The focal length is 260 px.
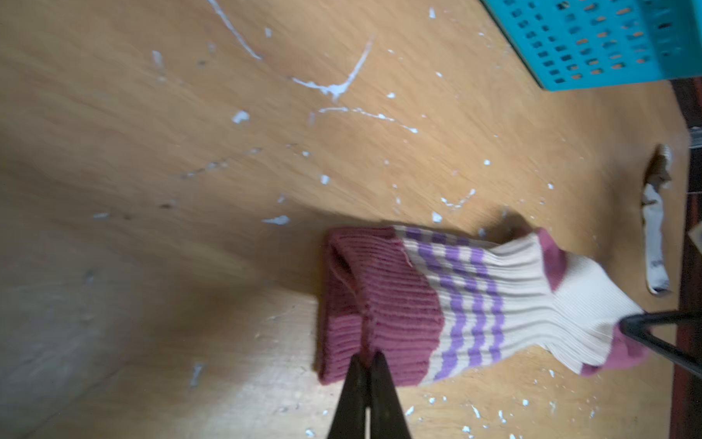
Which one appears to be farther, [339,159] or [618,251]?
[618,251]

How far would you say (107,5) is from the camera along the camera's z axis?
0.10 meters

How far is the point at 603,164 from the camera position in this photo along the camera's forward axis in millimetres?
321

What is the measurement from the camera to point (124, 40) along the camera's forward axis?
99mm

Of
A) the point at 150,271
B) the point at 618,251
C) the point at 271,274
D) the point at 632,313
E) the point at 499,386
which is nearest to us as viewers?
the point at 150,271

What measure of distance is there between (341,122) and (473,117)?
0.12 metres

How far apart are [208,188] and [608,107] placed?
0.47 m

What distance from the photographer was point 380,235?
14.9cm

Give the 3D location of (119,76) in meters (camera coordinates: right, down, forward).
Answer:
(-0.085, -0.049, 0.098)

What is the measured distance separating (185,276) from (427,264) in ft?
0.41

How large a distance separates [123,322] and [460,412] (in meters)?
0.21

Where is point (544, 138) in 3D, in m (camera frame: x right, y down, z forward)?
(0.190, -0.074, 0.248)

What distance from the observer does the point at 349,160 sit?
145 millimetres

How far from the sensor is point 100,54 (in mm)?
96

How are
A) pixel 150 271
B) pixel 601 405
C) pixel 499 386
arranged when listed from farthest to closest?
pixel 601 405
pixel 499 386
pixel 150 271

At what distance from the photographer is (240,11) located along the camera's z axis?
11.7cm

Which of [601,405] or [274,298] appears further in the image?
[601,405]

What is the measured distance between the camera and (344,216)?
0.14m

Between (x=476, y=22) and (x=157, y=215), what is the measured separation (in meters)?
0.24

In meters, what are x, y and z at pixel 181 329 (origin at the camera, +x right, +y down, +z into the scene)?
(-0.068, 0.042, 0.108)

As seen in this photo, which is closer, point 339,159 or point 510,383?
point 339,159

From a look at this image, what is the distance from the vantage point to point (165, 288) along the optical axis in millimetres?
105

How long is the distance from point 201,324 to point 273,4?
0.14 m
